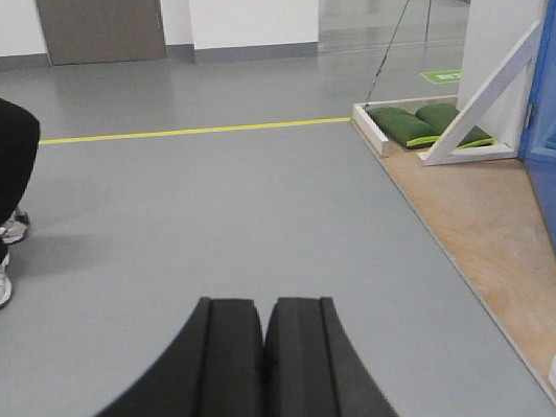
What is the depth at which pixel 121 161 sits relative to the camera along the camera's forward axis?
2.419 metres

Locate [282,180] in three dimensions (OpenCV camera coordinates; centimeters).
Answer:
(2.0, -12.0, 218.1)

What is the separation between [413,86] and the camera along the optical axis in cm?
325.3

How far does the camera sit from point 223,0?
3.769 meters

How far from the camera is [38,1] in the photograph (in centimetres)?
385.1

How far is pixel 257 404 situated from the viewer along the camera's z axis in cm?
10.1

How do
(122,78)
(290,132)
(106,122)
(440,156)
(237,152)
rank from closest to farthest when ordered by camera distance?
(440,156) → (237,152) → (290,132) → (106,122) → (122,78)

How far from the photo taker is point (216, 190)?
212.8 cm

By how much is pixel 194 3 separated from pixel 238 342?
3.997 meters

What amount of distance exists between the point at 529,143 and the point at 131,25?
3.092m

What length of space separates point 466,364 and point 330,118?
1753 millimetres

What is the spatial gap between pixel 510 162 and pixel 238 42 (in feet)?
7.864

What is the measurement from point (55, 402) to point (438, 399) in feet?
2.892

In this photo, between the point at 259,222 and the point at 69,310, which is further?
the point at 259,222

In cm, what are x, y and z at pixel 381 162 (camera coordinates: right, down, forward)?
(45.4, -20.2, 226.8)

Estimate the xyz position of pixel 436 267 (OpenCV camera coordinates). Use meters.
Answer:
(0.490, 0.181, 1.619)

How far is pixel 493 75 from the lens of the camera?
2041mm

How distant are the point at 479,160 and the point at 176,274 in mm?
1373

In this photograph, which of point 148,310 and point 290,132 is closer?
point 148,310

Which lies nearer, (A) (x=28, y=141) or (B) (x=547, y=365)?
(B) (x=547, y=365)

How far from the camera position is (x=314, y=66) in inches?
147.46

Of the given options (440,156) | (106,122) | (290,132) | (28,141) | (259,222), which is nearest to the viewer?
(28,141)

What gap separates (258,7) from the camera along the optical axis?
150.27 inches
